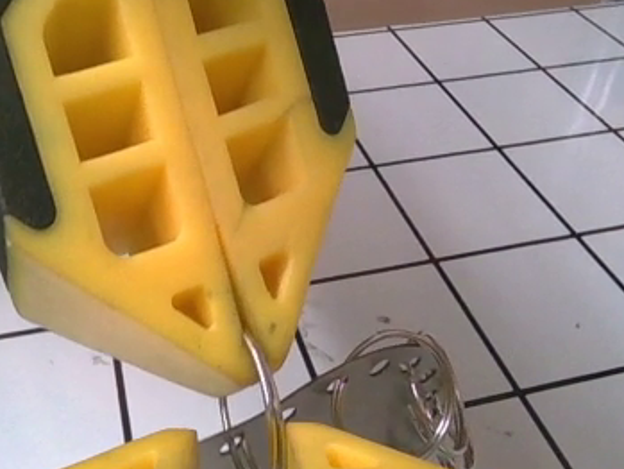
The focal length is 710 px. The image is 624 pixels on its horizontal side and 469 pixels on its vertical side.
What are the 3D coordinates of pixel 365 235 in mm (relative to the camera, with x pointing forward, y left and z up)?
(464, -33, 0)

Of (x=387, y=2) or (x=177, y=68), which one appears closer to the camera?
(x=177, y=68)

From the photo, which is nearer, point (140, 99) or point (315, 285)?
point (140, 99)

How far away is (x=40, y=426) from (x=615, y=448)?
28.0cm

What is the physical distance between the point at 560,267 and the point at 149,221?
1.309ft

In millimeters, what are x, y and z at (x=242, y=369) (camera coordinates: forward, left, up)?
(94, 9, -18)

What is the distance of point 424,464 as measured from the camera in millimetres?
80

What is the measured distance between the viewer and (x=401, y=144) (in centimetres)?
54.4

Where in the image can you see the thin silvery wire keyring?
[417,400]

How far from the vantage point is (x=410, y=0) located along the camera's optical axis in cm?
75.3

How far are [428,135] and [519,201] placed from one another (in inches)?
3.60

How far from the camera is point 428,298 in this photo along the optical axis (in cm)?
42.7

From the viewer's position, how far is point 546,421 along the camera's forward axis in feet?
1.219

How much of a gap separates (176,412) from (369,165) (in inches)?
9.58

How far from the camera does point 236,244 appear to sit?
0.094 metres

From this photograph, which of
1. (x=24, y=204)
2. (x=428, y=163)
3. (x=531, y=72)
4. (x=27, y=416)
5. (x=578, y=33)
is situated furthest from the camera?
(x=578, y=33)

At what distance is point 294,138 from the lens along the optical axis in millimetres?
100

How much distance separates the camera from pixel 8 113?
0.262 ft
